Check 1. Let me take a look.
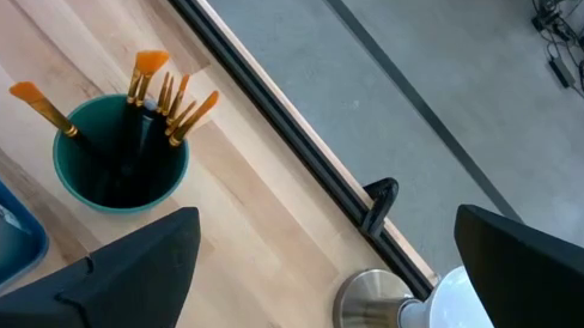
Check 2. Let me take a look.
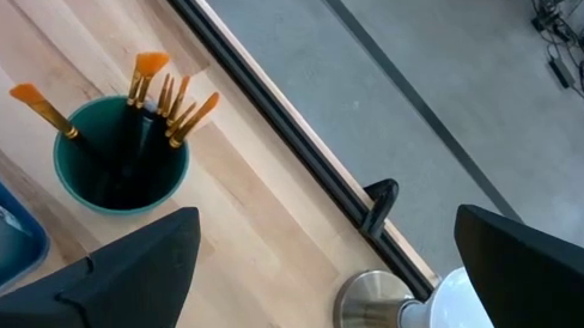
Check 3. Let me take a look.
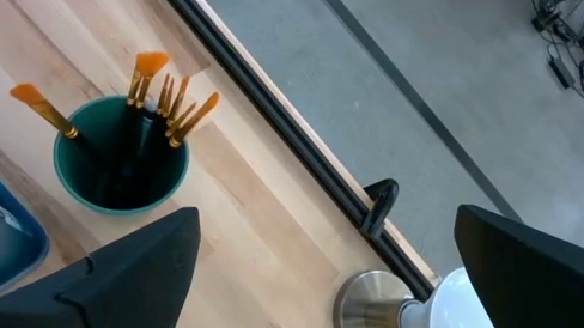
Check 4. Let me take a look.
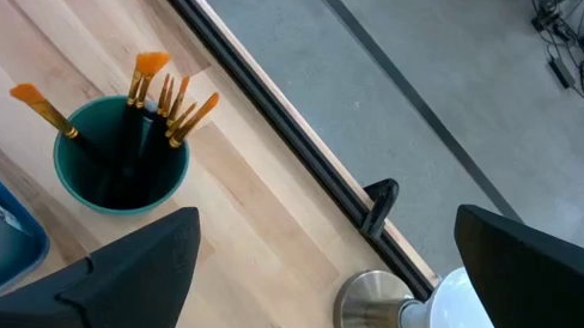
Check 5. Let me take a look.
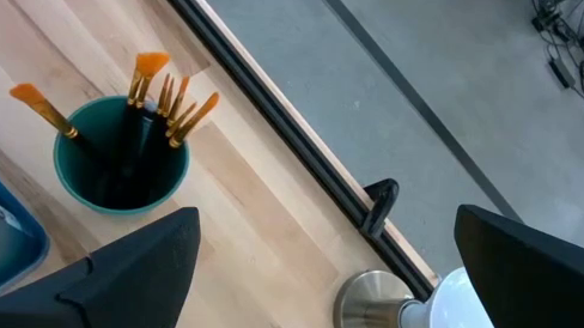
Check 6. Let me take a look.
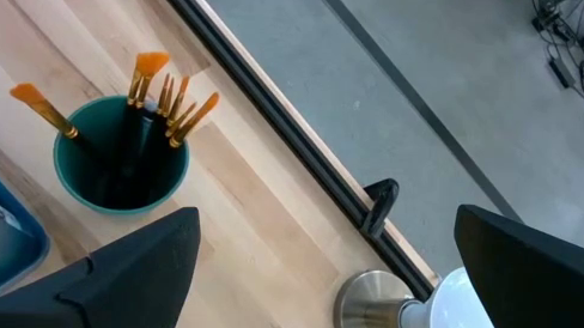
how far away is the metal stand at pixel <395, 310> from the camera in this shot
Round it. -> 38 centimeters
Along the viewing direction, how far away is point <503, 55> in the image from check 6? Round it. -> 214 centimeters
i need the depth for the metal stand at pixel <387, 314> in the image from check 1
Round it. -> 39 centimeters
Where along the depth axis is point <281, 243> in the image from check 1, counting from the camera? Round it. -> 43 centimeters
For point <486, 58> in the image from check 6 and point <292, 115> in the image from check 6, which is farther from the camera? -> Point <486, 58> in the image from check 6
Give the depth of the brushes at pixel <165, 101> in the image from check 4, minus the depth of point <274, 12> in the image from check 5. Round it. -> -133 centimeters
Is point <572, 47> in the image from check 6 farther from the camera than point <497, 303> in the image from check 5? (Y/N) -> Y
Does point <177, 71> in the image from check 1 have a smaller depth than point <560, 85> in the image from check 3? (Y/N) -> Y
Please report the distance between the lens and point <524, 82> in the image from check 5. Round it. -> 214 centimeters
